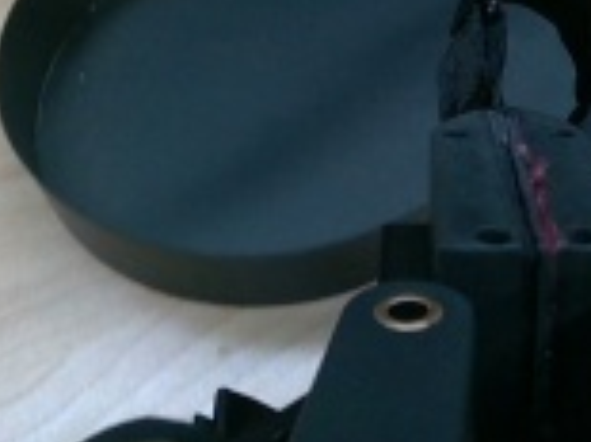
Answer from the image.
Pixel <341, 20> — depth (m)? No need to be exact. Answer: Around 0.28 m.
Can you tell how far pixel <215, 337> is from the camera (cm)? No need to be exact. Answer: Around 23 cm.
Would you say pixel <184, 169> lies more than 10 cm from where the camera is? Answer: Yes.
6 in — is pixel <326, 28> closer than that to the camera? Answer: No.
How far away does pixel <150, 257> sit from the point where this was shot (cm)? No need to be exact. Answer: Around 22 cm.
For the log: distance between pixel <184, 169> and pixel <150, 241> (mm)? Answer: Around 49 mm.
